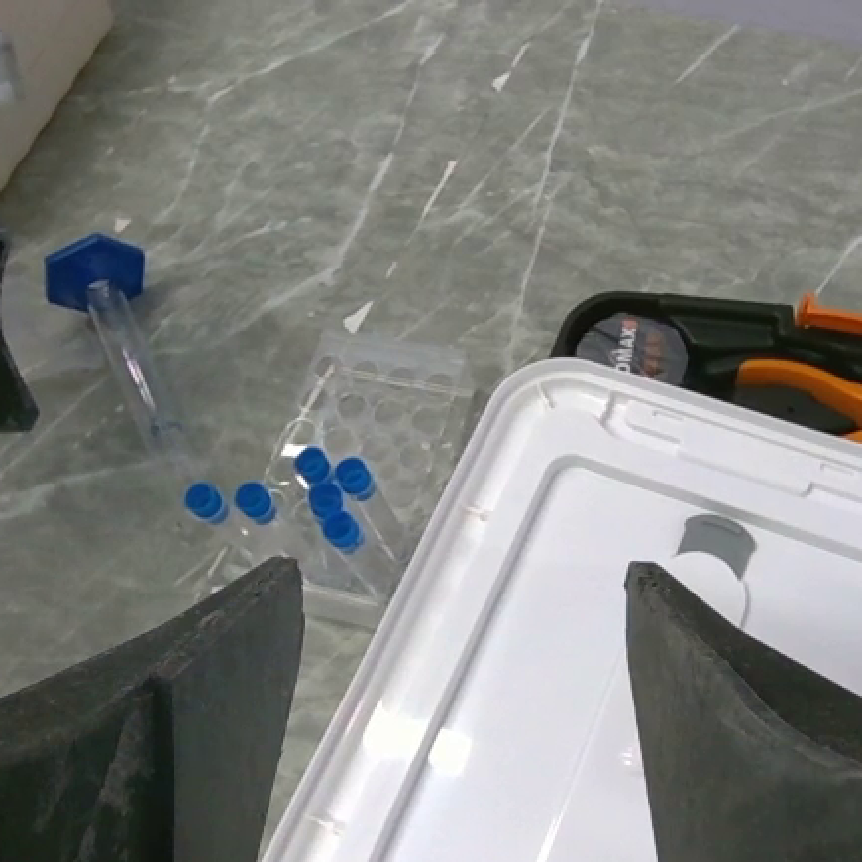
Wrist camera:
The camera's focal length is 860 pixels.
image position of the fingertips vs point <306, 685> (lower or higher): higher
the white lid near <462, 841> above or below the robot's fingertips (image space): below
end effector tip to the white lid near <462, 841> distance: 0.202m
